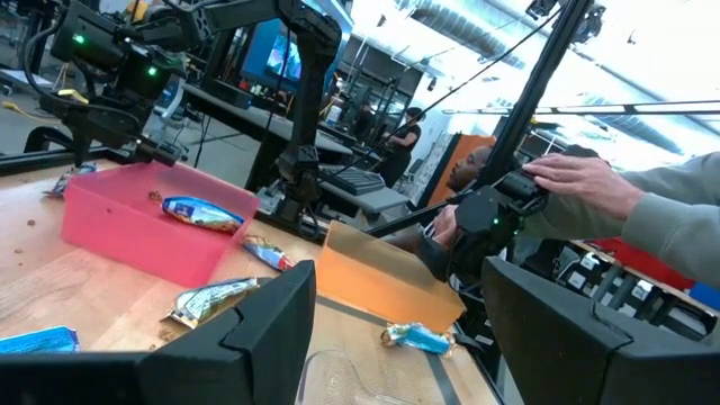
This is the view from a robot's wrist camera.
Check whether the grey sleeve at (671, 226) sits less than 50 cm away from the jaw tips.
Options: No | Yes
Yes
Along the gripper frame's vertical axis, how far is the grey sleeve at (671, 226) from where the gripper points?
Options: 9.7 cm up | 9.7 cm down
9.7 cm down
